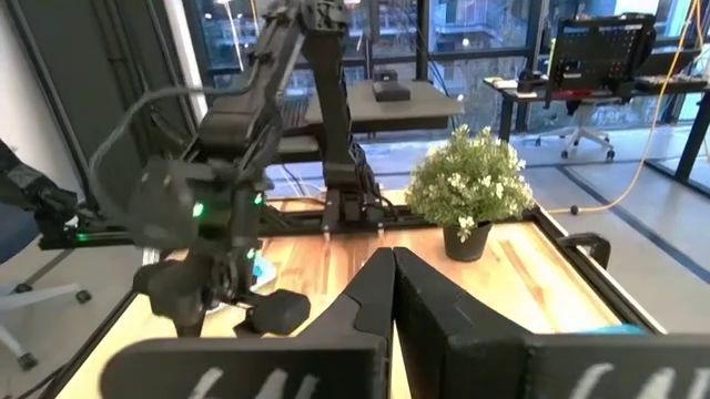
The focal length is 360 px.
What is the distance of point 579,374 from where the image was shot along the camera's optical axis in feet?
0.12

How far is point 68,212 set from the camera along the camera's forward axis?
731mm

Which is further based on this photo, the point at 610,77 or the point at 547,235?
the point at 610,77

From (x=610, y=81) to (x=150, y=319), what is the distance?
2683 millimetres

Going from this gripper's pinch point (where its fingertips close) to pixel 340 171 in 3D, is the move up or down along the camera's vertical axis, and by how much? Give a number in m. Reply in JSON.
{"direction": "up", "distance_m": 0.071}

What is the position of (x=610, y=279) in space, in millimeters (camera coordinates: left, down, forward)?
(-379, 122, 540)

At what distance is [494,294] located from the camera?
550 mm

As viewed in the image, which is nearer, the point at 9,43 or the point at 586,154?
the point at 9,43

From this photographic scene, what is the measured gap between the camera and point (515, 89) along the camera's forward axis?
2.46 metres

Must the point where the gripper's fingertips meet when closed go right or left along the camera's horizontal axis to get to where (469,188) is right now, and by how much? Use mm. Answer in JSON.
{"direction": "right", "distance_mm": 151}

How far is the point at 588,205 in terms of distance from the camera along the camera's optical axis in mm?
2685

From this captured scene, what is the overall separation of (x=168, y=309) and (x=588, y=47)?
8.239 ft

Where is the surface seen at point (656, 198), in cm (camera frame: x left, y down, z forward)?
(-226.8, -0.3, 273.2)

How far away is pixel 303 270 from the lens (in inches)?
24.67

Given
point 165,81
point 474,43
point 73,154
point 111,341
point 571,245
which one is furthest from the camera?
point 474,43

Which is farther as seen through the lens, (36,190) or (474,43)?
(474,43)

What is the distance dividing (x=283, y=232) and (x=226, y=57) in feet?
10.94

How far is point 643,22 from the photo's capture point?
202.0cm

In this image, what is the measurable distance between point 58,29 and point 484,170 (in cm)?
301.7

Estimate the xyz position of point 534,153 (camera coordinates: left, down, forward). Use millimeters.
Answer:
(-1766, -469, 3654)

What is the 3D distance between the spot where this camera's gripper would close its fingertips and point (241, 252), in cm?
24.7

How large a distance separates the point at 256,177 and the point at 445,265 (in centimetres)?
40.6

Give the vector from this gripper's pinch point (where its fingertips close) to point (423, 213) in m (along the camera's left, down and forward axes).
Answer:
(-0.088, 0.004, 0.461)

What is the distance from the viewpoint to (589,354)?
0.03 m

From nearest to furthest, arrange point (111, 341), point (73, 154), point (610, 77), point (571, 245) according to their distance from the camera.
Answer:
1. point (111, 341)
2. point (571, 245)
3. point (610, 77)
4. point (73, 154)

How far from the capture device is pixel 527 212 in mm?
745

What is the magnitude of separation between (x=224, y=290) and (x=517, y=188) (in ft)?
1.45
